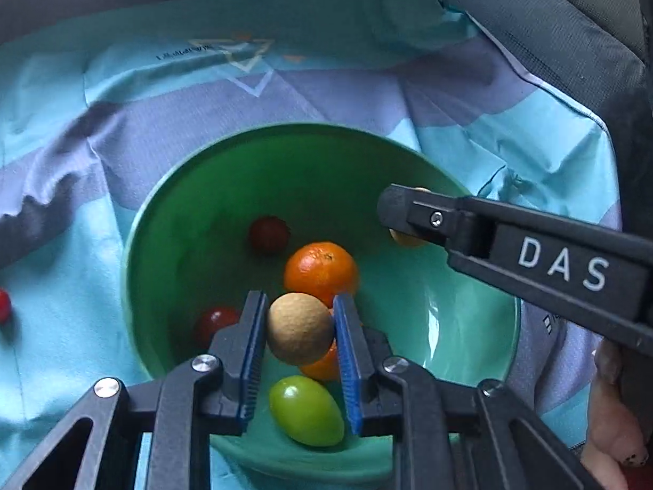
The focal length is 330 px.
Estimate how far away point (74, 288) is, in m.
0.186
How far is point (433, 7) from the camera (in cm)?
48.6
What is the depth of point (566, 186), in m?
0.373
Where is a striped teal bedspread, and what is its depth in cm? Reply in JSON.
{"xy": [37, 112], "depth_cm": 29.1}
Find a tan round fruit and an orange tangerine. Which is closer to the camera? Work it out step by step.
Tan round fruit: pixel (301, 328), depth: about 10.6 cm
Orange tangerine: pixel (321, 274), depth: about 18.5 cm
Comparison: 10.6 < 18.5
Closer to the camera: tan round fruit
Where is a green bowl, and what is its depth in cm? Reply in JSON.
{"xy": [208, 186], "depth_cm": 19.7}
